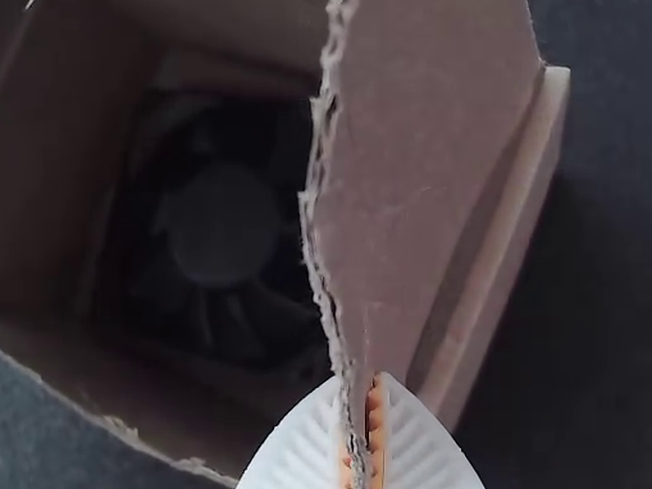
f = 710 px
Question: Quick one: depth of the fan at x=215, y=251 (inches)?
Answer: 10.2 inches

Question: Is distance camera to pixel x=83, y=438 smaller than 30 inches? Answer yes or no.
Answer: Yes

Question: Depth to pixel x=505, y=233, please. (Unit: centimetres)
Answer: 17.9 centimetres

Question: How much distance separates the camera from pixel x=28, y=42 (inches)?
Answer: 8.5 inches

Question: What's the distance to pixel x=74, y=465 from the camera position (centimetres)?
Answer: 27.3 centimetres

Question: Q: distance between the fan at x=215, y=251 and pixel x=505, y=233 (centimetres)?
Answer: 11.9 centimetres

